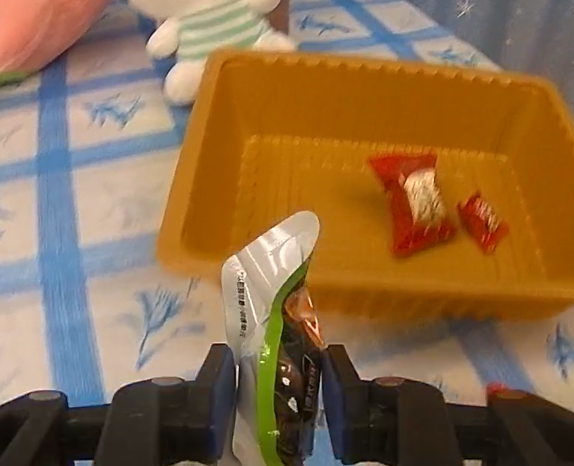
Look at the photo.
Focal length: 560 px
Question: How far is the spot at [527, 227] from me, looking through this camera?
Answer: 383 mm

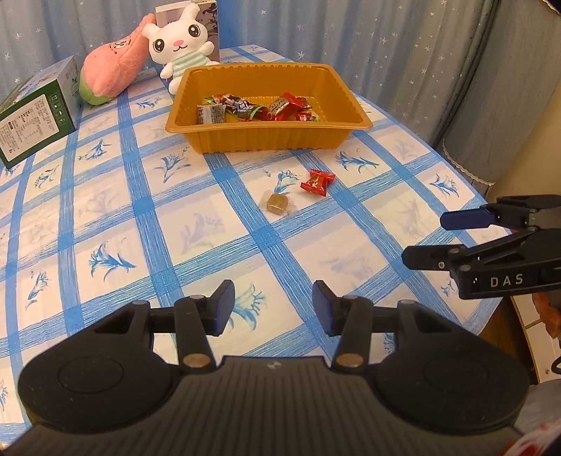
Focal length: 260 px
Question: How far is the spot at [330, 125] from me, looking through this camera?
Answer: 310 mm

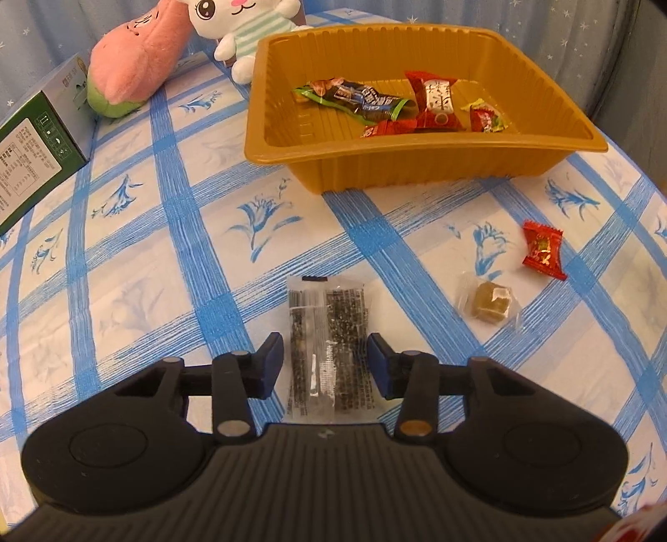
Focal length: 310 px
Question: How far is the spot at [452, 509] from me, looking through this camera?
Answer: 36 mm

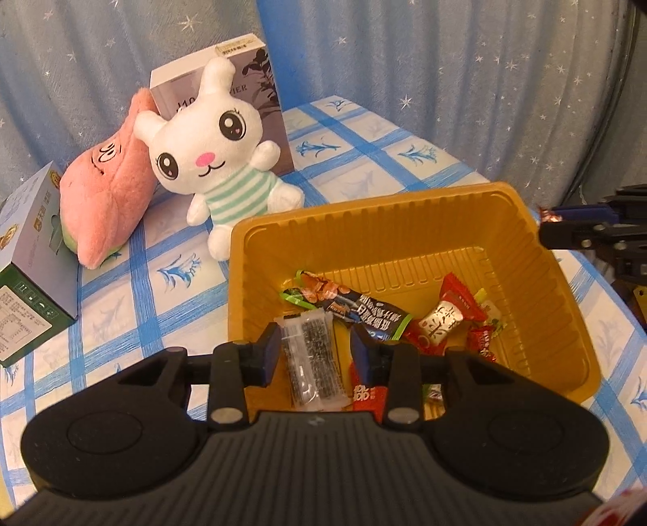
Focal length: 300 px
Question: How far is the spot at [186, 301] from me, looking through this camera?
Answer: 298 mm

